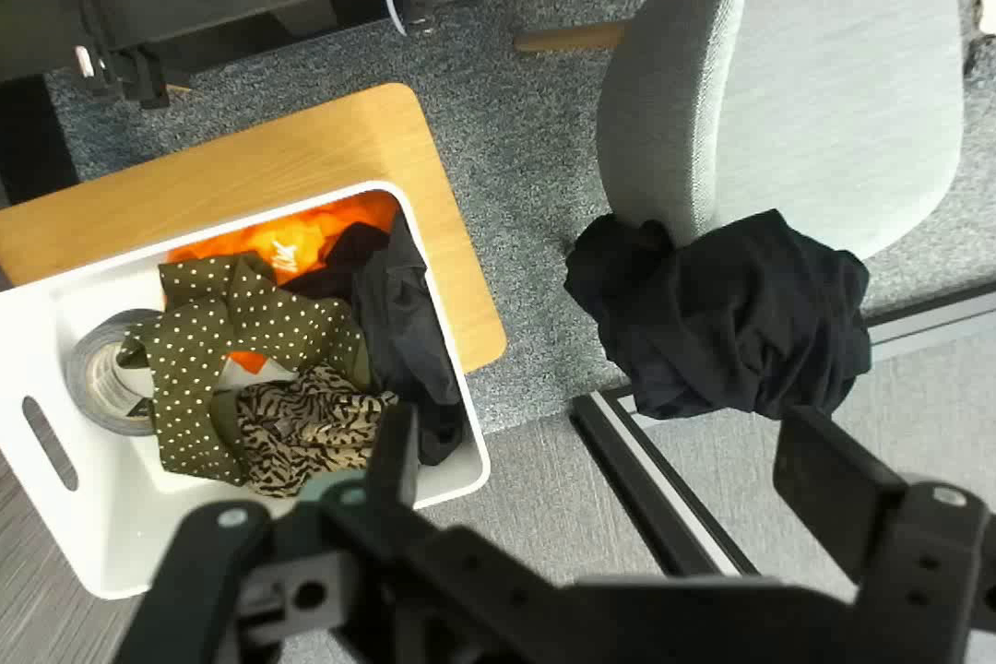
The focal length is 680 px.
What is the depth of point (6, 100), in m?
1.092
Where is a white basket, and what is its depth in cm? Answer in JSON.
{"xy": [8, 335], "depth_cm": 56.9}
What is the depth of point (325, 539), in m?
0.112
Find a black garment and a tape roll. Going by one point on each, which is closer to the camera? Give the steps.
Black garment: at (729, 319), depth ≈ 52.9 cm
Tape roll: at (111, 390), depth ≈ 64.8 cm
Compare the depths: 52.9 < 64.8
Closer: black garment
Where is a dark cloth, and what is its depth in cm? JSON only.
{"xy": [327, 282], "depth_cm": 62.7}
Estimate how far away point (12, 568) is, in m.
0.804
